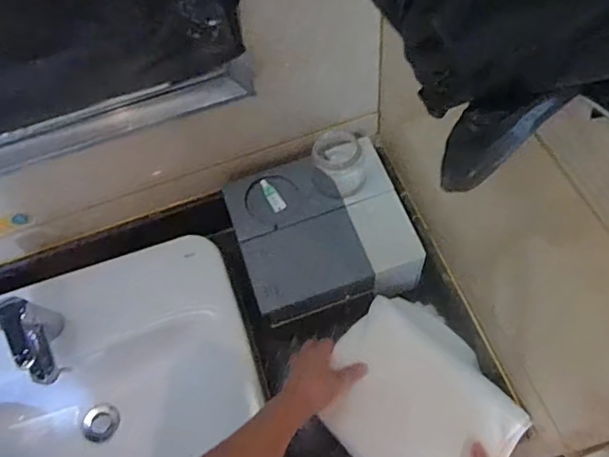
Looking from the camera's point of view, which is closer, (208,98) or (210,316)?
(208,98)

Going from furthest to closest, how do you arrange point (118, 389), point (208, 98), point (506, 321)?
point (118, 389) > point (506, 321) > point (208, 98)

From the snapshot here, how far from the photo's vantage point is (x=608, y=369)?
2.137 ft

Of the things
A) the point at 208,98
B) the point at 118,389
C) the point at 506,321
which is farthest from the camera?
the point at 118,389

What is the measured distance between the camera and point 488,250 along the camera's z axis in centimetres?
79.4

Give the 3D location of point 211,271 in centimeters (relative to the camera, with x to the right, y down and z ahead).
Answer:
(-14.1, 6.5, 80.3)

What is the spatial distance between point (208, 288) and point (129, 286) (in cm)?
12.7

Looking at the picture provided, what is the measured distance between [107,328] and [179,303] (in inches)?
4.70

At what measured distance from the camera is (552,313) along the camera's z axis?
721 mm

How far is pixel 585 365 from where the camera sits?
0.673 meters

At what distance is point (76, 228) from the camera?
825 millimetres

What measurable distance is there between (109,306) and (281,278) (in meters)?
0.279

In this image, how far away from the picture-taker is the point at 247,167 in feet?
2.647

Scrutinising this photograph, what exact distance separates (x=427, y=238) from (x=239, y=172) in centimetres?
30.3

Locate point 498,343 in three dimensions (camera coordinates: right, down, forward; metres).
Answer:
(0.285, 0.169, 0.752)

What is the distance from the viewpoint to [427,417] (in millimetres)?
676

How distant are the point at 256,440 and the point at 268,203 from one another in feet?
1.216

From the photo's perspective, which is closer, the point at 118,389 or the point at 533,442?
the point at 533,442

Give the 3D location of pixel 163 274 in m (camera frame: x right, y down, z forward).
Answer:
(-0.218, 0.072, 0.819)

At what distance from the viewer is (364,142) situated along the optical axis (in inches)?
32.59

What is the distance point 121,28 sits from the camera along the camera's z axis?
0.522 meters

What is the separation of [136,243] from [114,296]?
9.9 cm

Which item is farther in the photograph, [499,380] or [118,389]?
[118,389]
